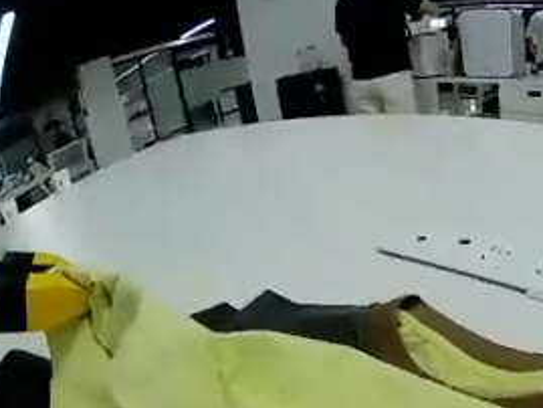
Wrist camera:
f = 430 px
How far is pixel [184, 41] from me, looking through this camera, in millimetres? Number only.

6003

Which is at less depth: pixel [212, 261] or pixel [269, 110]?

pixel [212, 261]

Distance from pixel [269, 110] to pixel [184, 41], in millimetres? Number only.

3575

How far does pixel [435, 122] lie from the point of view of this shot, in millimetres? Number only.

831

